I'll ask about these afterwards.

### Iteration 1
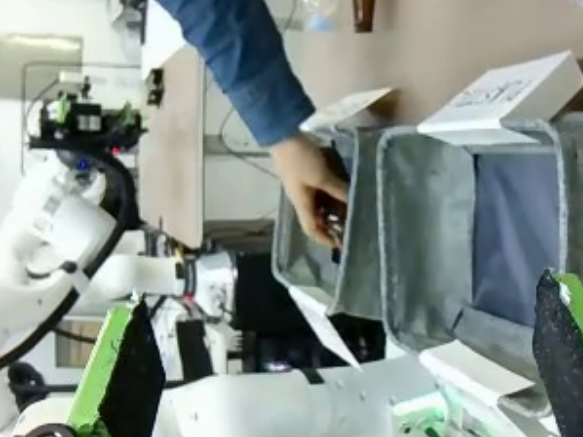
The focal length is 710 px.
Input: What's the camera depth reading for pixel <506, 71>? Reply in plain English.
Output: Its depth is about 59.8 cm.
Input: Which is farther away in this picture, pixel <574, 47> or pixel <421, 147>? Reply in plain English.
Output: Pixel <421, 147>, it's more distant.
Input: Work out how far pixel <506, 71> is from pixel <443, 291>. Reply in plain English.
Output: I get 24.9 cm.

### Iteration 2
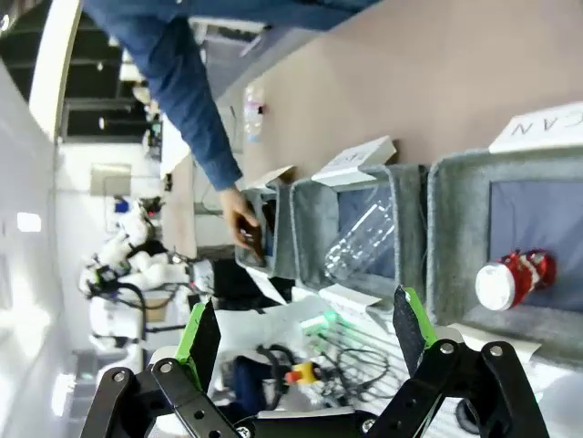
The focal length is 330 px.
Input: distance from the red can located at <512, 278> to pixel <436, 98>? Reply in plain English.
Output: Around 32.1 cm.
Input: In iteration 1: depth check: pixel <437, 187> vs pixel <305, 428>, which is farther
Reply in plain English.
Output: It's pixel <305, 428>.
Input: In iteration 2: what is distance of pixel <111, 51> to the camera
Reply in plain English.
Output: About 514.5 cm.

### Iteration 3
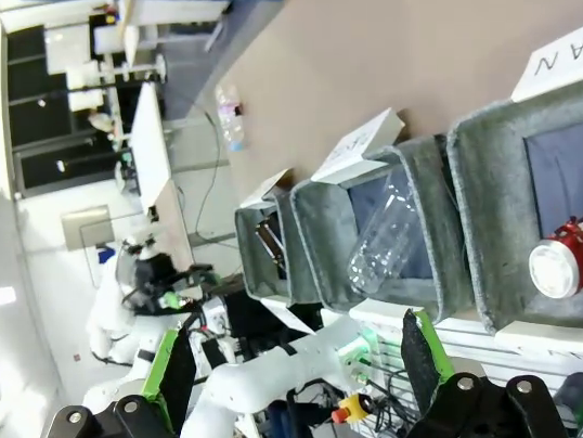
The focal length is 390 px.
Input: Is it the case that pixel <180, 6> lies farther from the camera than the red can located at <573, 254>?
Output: yes

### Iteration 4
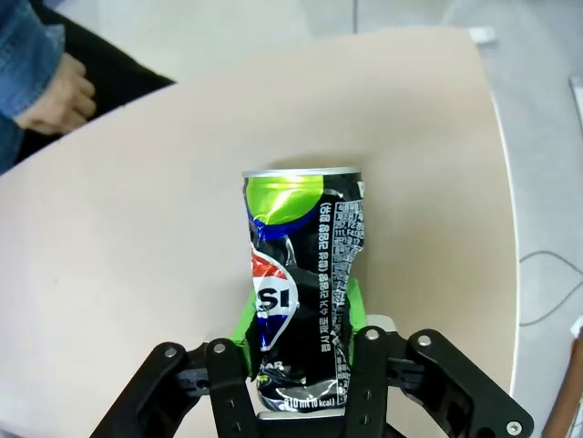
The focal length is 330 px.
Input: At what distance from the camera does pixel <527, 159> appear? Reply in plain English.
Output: Depth: 90.2 cm.
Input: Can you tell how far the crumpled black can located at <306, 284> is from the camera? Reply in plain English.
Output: About 12.2 cm.
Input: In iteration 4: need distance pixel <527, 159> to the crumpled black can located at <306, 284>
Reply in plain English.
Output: About 113.0 cm.
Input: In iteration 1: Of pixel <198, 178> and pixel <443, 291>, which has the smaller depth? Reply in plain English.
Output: Closer: pixel <443, 291>
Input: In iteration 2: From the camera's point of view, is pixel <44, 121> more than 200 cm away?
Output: yes
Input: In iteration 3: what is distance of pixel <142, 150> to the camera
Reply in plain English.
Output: It's 252.3 cm away.
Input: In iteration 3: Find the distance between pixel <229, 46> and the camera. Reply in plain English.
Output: Its depth is about 311.7 cm.
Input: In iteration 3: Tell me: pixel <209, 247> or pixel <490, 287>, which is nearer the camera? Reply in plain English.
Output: Pixel <490, 287>, I think.
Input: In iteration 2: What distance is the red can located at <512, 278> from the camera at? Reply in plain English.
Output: 26.3 cm.
